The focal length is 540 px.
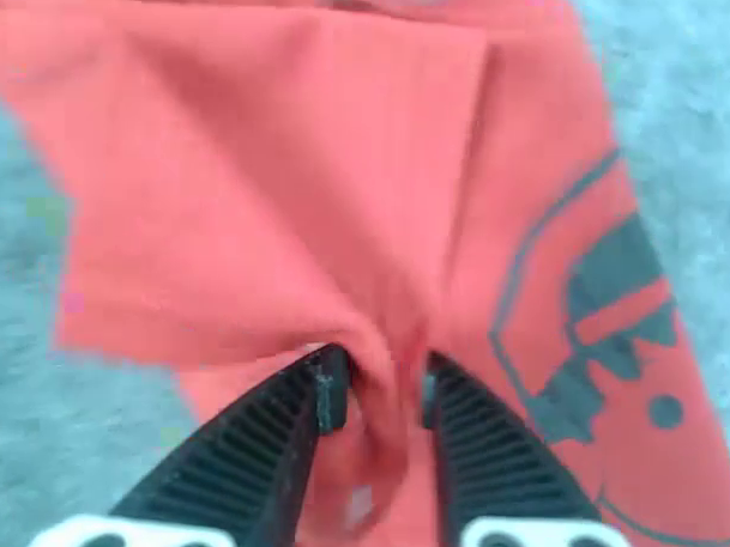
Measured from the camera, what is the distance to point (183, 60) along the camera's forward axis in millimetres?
124

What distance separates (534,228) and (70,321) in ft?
0.393

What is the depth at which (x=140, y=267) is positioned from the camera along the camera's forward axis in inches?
5.17

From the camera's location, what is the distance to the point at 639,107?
0.455 ft

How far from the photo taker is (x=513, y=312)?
0.138 m

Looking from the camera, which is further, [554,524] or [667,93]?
[667,93]

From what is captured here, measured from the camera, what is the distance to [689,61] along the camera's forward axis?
137 millimetres

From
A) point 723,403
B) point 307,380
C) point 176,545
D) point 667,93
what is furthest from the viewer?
point 723,403

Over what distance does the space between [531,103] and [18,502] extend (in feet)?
0.575

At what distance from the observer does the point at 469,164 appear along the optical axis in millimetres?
132

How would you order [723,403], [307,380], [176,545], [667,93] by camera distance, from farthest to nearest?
[723,403] > [667,93] > [307,380] > [176,545]

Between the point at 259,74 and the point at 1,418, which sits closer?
the point at 259,74

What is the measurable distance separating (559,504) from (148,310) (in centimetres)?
10.0

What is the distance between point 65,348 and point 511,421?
0.114m

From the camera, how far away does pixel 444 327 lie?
5.36 inches

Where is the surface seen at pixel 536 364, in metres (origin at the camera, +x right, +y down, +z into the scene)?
(0.045, 0.024, 0.141)

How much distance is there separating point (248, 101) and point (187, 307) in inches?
2.02

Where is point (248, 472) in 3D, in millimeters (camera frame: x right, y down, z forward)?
(-19, 33, 91)

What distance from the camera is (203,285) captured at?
0.432 ft

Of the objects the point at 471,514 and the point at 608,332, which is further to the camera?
the point at 608,332

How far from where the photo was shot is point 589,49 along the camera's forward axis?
5.12 inches

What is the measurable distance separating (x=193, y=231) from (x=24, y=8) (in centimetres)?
6.0

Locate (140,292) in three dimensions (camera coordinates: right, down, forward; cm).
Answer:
(-5.4, 0.5, 13.2)
